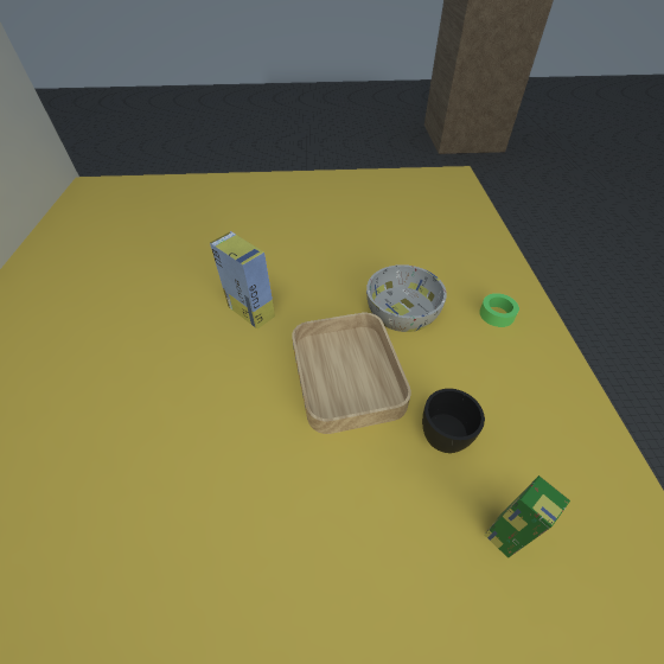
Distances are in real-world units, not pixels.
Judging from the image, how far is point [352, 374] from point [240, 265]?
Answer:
7.3in
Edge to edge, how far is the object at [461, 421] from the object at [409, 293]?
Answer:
4.4in
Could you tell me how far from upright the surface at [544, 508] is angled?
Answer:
89°
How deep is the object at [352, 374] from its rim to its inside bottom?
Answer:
1.0in
